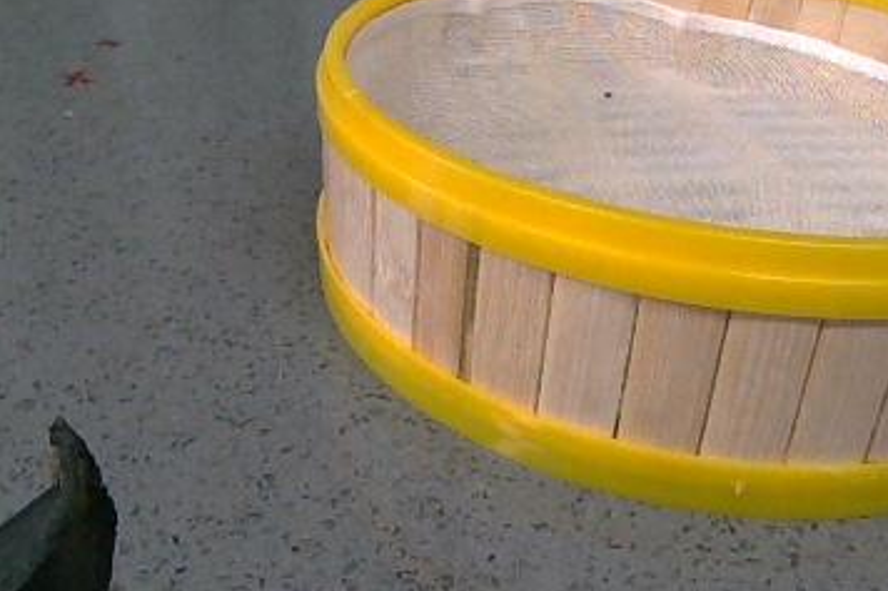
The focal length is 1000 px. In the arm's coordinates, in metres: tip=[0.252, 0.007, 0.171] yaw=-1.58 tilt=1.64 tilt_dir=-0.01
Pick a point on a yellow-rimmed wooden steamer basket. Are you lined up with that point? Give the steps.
Yellow-rimmed wooden steamer basket: at (649, 355)
Going straight down, the gripper lands: below the picture
Gap right in the picture ≈ 0.035 m
Gap up in the picture ≈ 0.087 m
Picture right, in the arm's axes = (cos(yaw), sin(yaw)) = (cos(-1.58), sin(-1.58)) = (-0.009, -1.000)
Picture up, in the arm's axes = (-sin(yaw), cos(yaw)) = (1.000, -0.009)
Move = gap right × picture right + gap up × picture up = 0.035 × (-0.009, -1.000) + 0.087 × (1.000, -0.009) = (0.087, -0.036) m
Goal = tip + move = (0.252, 0.007) + (0.087, -0.036) = (0.339, -0.029) m
Length of the move = √(0.087² + (-0.036)²) = 0.094 m
Lined up (within 0.02 m)? 0.094 ≥ 0.02, so no
